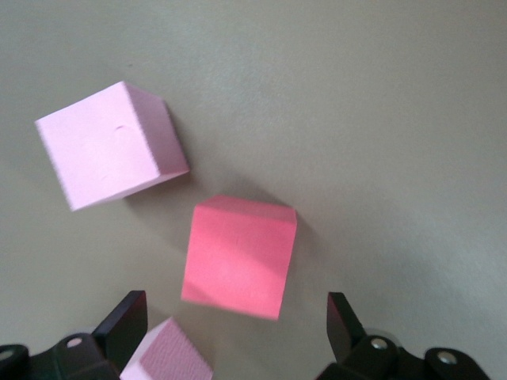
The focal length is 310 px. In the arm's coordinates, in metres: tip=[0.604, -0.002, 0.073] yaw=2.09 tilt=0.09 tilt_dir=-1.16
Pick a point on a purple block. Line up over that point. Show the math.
Purple block: at (166, 355)
Going straight down, the gripper lands at: (241, 296)
Gap right in the image ≈ -0.062 m
Gap up in the image ≈ -0.062 m
Image right, in the arm's axes = (cos(yaw), sin(yaw)) = (cos(2.09), sin(2.09)) = (-0.496, 0.868)
Image up, in the arm's axes = (-sin(yaw), cos(yaw)) = (-0.868, -0.496)
Move = gap right × image right + gap up × image up = -0.062 × (-0.496, 0.868) + (-0.062) × (-0.868, -0.496) = (0.085, -0.023) m
Target = tip + move = (0.604, -0.002) + (0.085, -0.023) = (0.689, -0.025) m
Distance to move = √(0.085² + (-0.023)²) = 0.088 m
Lined up already (within 0.02 m)? 0.088 ≥ 0.02, so no
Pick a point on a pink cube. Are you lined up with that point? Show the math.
Pink cube: at (113, 146)
Going straight down, the gripper lands at: (241, 296)
Gap right in the image ≈ -0.076 m
Gap up in the image ≈ 0.089 m
Image right, in the arm's axes = (cos(yaw), sin(yaw)) = (cos(2.09), sin(2.09)) = (-0.496, 0.868)
Image up, in the arm's axes = (-sin(yaw), cos(yaw)) = (-0.868, -0.496)
Move = gap right × image right + gap up × image up = -0.076 × (-0.496, 0.868) + 0.089 × (-0.868, -0.496) = (-0.040, -0.110) m
Target = tip + move = (0.604, -0.002) + (-0.040, -0.110) = (0.564, -0.112) m
Distance to move = √((-0.040)² + (-0.110)²) = 0.117 m
Lined up (within 0.02 m)? 0.117 ≥ 0.02, so no
